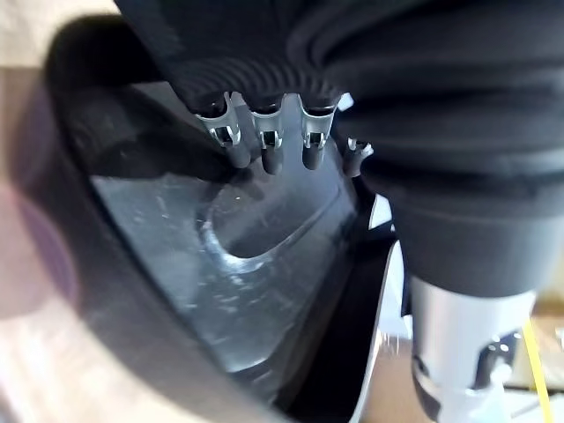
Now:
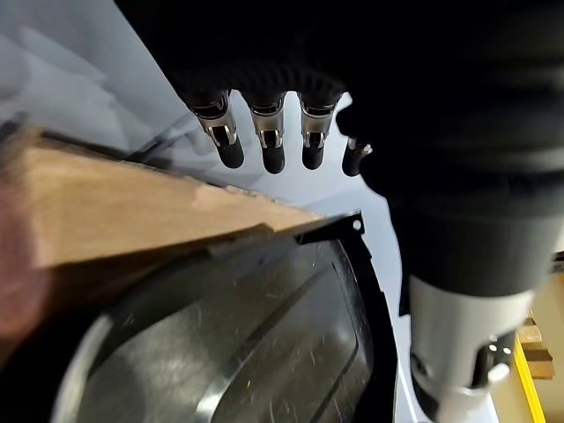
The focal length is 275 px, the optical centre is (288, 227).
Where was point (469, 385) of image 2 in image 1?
on the gripper
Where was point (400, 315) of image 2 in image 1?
on the gripper
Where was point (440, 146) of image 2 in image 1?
on the gripper
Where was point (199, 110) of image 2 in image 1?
on the gripper
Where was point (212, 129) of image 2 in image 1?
on the gripper
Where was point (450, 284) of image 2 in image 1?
on the gripper
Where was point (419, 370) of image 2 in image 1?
on the gripper
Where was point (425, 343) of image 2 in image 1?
on the gripper
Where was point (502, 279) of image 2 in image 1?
on the gripper
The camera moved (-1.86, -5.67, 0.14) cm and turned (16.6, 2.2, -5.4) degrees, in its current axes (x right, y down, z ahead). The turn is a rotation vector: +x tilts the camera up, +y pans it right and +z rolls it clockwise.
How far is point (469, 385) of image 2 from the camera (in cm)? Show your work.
Match in image 1: it moves with the camera, so can't triangulate
Depth by eye ≈ 7.4 cm
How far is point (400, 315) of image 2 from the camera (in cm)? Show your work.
Match in image 1: it moves with the camera, so can't triangulate
Depth by eye ≈ 8.2 cm
